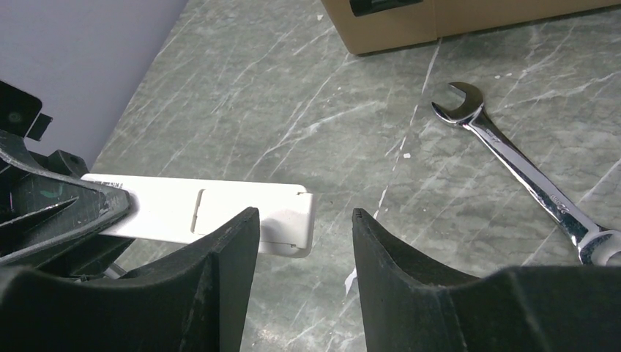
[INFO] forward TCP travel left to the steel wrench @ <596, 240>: 0.036 m
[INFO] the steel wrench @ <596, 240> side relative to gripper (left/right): right
